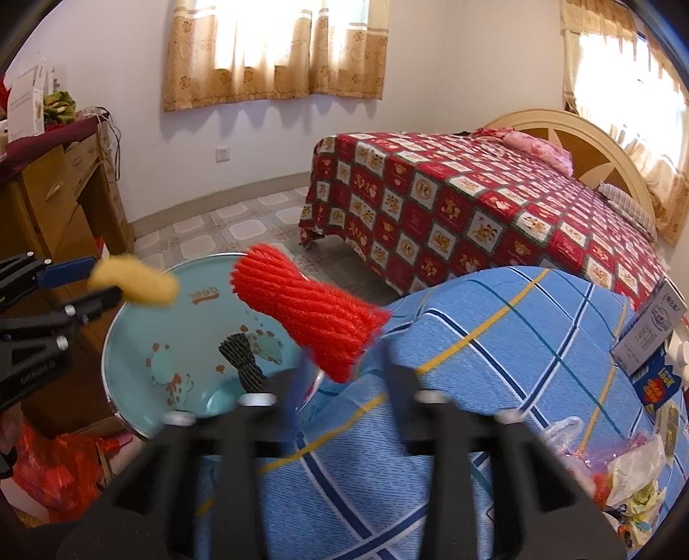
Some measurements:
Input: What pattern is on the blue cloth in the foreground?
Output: Checks made of crossing stripes
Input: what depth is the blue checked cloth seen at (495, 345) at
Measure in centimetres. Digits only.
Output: 19.9
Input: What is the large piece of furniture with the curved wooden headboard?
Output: A bed
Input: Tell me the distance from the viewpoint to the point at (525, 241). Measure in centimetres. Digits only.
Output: 47.6
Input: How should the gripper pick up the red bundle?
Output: Close the jaws gently around its middle, since it looks soft and could be squashed.
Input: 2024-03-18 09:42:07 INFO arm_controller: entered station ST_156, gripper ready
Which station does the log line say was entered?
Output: ST_156
